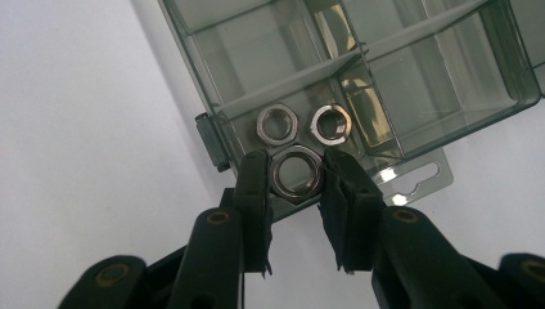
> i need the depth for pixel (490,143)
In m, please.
0.160 meters
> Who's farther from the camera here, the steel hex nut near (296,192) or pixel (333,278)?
pixel (333,278)
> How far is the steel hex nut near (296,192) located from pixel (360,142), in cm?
7.4 centimeters
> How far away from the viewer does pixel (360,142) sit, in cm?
14.9 centimeters
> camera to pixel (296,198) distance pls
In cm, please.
8.8 centimeters
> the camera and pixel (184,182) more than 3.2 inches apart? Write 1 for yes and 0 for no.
1
